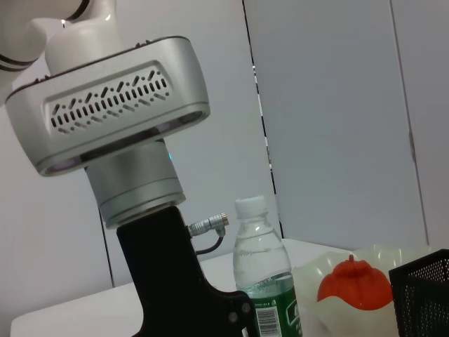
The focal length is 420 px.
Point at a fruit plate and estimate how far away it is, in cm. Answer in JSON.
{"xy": [346, 321], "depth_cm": 44.4}
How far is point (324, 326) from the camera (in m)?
0.49
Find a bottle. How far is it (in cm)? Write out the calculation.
Position in the image: (262, 268)
Edge pixels: (234, 274), (289, 264)
Size in the image = √((289 - 234)² + (274 - 264)²) = 56 px
Actual size ≈ 5.2 cm
Depth = focal length × actual size / size in the image = 420 × 5.2 / 56 = 39.0 cm
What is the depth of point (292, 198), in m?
0.96
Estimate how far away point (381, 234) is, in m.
0.74
